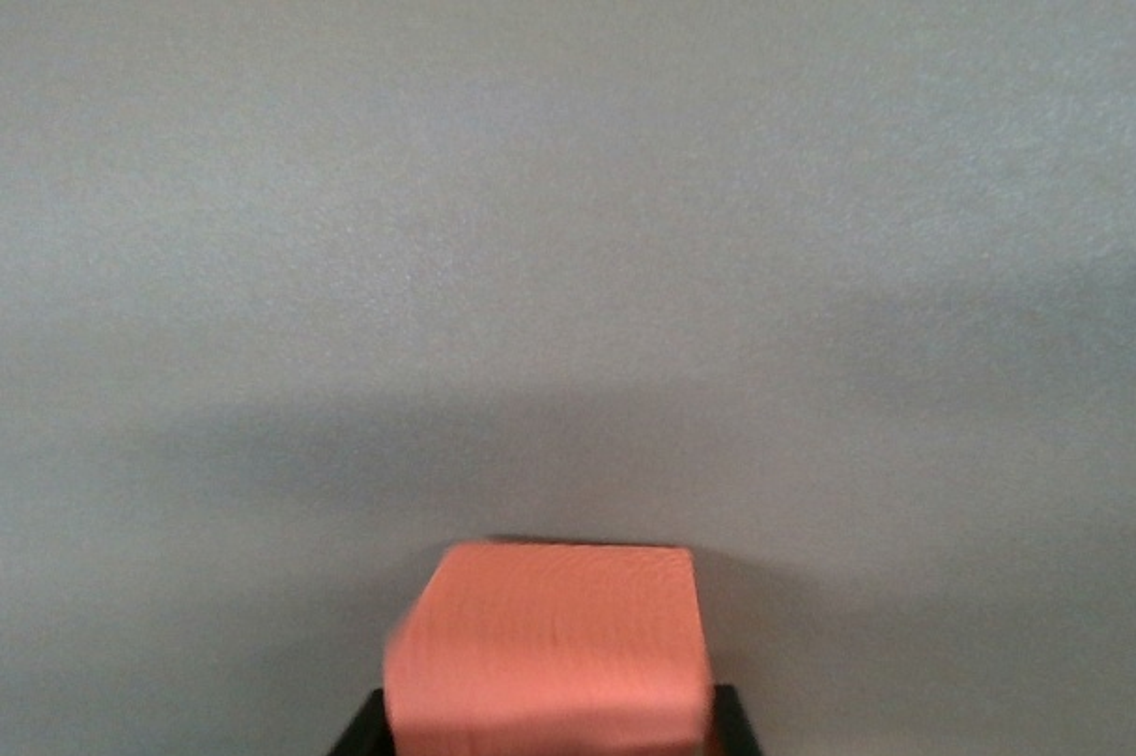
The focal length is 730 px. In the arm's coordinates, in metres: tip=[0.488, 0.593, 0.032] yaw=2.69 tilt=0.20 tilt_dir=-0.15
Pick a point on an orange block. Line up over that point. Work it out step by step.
Orange block: pixel (553, 721)
Going straight down, the gripper lands at: (555, 713)
Error right in the image ≈ 0.006 m
Error up in the image ≈ 0.014 m
Image right, in the arm's axes = (cos(yaw), sin(yaw)) = (cos(2.69), sin(2.69)) = (-0.900, 0.436)
Image up, in the arm's axes = (-sin(yaw), cos(yaw)) = (-0.436, -0.900)
Move = error right × image right + error up × image up = 0.006 × (-0.900, 0.436) + 0.014 × (-0.436, -0.900) = (-0.012, -0.010) m
Goal = tip + move = (0.488, 0.593) + (-0.012, -0.010) = (0.476, 0.583) m
Distance to move = √((-0.012)² + (-0.010)²) = 0.016 m
Lined up to begin with (within 0.02 m)? 0.016 < 0.02, so yes
